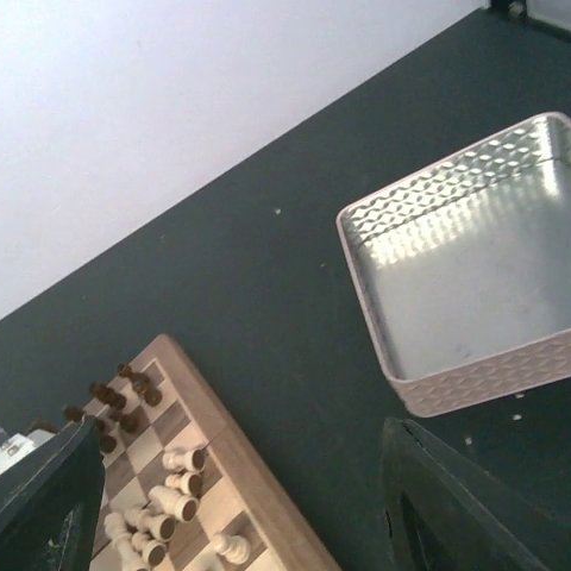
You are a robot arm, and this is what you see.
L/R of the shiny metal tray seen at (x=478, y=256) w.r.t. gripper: right
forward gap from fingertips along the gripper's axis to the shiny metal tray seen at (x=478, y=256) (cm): 25
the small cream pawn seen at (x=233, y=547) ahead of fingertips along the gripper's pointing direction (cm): 11
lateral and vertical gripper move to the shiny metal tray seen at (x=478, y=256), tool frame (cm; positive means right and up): 18, -6
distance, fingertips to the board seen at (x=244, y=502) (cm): 24
